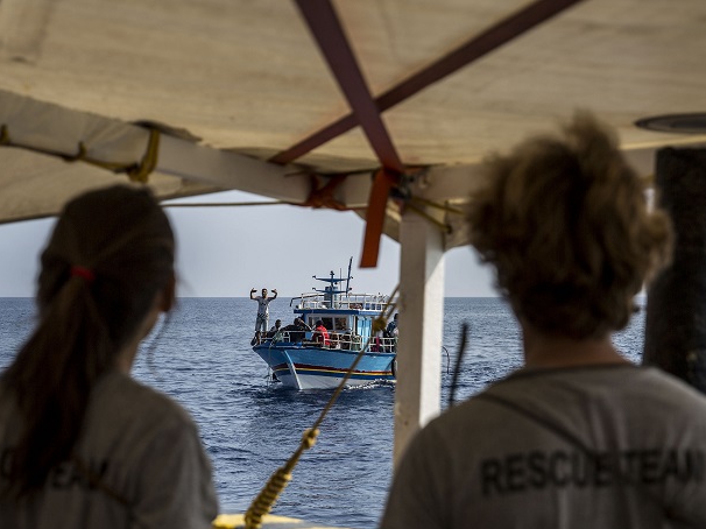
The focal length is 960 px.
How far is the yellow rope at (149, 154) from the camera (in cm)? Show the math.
Endpoints: (158, 129), (133, 182)
Real size: about 19.3 cm
Size in pixels = sqrt((158 - 133)^2 + (182 - 129)^2) = 59 px
Distance = focal length * real size / size in pixels = 960 * 19.3 / 59 = 314.0 cm
